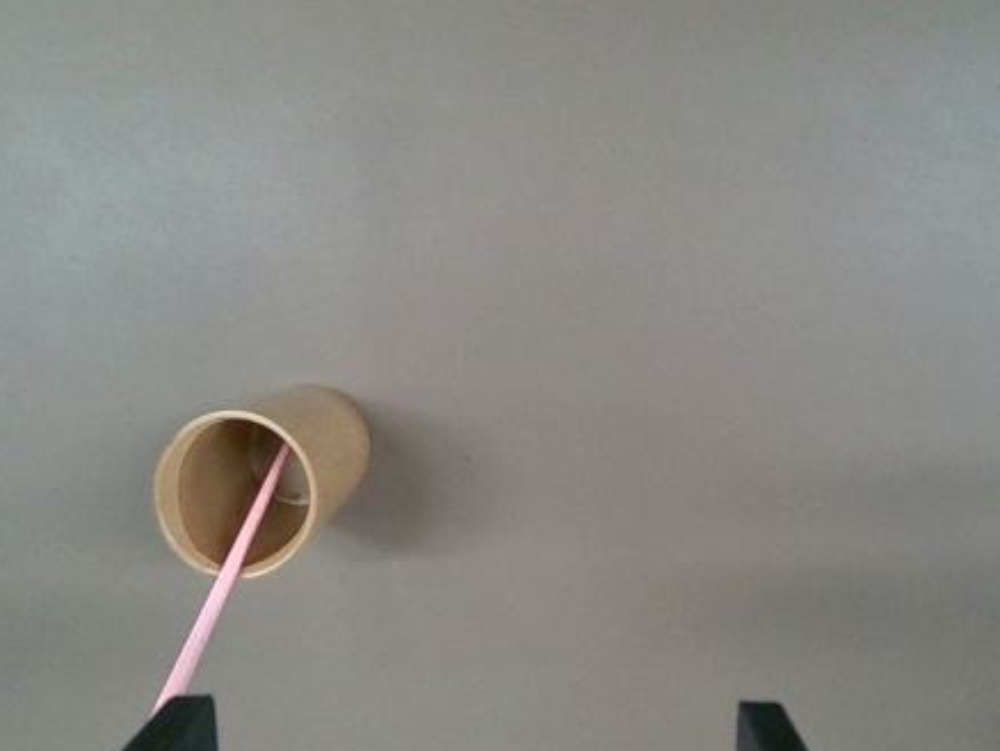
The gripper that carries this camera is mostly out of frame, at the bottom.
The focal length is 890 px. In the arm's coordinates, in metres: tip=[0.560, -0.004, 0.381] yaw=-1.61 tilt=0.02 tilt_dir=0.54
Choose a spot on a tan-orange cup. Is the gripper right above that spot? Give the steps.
Tan-orange cup: pixel (215, 459)
Where the gripper would land: (528, 439)
Offset right in the image ~ -0.164 m
Offset up in the image ~ 0.001 m
Image right, in the arm's axes = (cos(yaw), sin(yaw)) = (cos(-1.61), sin(-1.61)) = (-0.039, -0.999)
Image up, in the arm's axes = (-sin(yaw), cos(yaw)) = (0.999, -0.039)
Move = offset right * image right + offset up * image up = -0.164 * (-0.039, -0.999) + 0.001 * (0.999, -0.039) = (0.007, 0.164) m
Goal = tip + move = (0.560, -0.004) + (0.007, 0.164) = (0.567, 0.160) m
Distance to move = sqrt(0.007**2 + 0.164**2) = 0.164 m
Lined up (within 0.02 m)? 0.164 >= 0.02, so no
